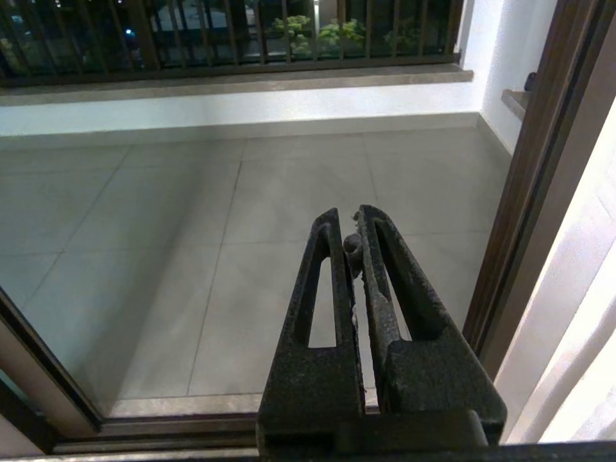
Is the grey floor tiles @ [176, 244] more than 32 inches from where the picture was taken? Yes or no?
Yes
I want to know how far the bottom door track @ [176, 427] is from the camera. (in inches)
Roughly 39.3 inches.
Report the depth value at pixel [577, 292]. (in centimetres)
Close to 36.3 centimetres.
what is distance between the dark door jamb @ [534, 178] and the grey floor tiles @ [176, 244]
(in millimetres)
That's roughly 1358 millimetres.
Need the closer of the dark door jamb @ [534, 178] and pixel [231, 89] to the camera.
The dark door jamb @ [534, 178] is nearer the lens.
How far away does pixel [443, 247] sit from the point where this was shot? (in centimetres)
Approximately 145.7 centimetres.
